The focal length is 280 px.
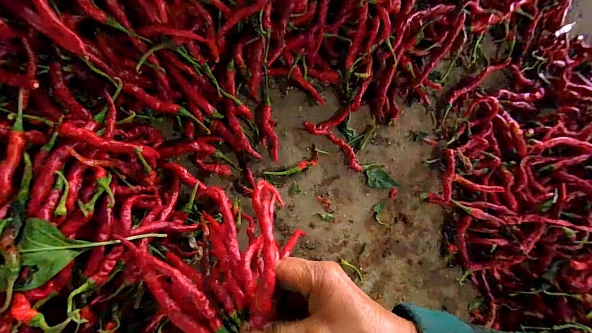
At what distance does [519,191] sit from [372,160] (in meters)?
0.235

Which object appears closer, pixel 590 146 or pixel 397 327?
pixel 397 327

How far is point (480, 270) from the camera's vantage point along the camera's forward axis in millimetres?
453

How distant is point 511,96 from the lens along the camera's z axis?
18.82 inches

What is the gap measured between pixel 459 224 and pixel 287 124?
314 millimetres

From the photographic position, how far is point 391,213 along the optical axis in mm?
441

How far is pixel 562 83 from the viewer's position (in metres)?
0.482

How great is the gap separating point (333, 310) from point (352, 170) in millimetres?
255

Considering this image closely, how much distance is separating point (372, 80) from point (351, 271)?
29.2cm

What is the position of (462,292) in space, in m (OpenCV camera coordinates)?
(0.266, 0.202, 0.451)

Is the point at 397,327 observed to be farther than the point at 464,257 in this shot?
No

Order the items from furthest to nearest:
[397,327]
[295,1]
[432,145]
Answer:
[432,145] → [295,1] → [397,327]

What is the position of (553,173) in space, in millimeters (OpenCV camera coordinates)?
(405, 11, 444)

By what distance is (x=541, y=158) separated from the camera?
1.453 ft

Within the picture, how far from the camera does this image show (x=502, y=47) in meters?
0.488

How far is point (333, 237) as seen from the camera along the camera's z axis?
16.64 inches

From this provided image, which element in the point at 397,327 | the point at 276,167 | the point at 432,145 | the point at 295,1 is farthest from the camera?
the point at 432,145

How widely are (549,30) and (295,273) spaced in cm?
58.4

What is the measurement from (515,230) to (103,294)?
564mm

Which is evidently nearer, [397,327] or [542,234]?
[397,327]

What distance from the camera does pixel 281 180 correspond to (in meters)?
0.410

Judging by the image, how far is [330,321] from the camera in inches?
8.02

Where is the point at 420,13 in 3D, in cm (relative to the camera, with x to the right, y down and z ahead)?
(17.4, -21.3, 39.4)
